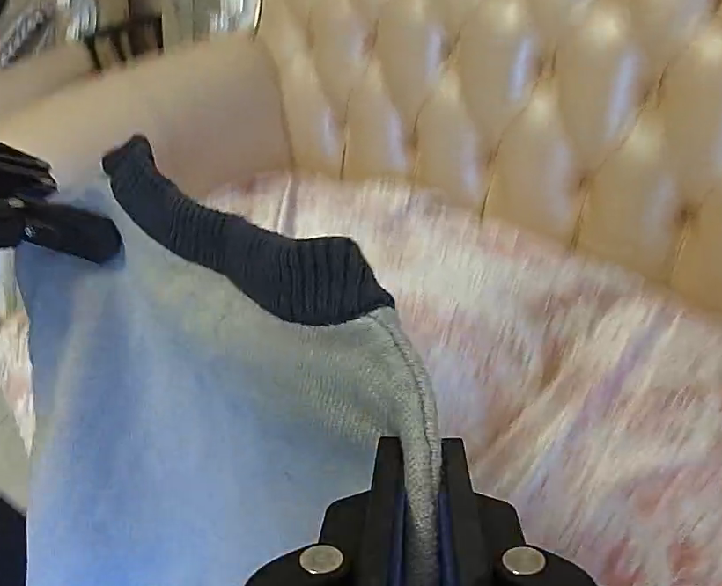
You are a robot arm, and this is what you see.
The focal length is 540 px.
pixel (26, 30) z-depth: 1319 mm
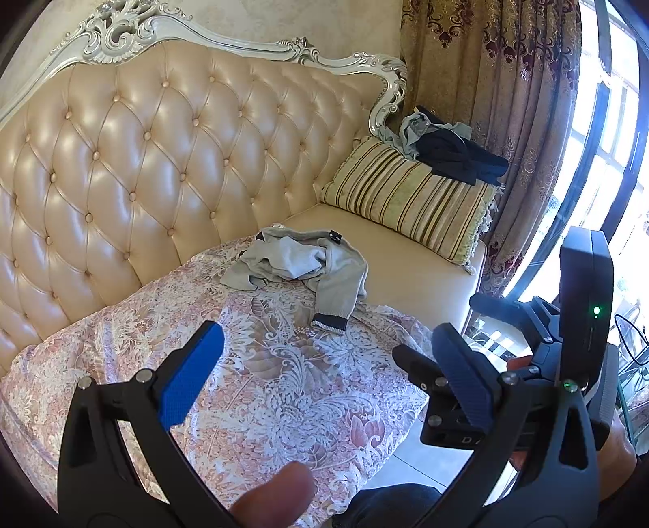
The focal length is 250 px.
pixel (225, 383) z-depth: 350 mm
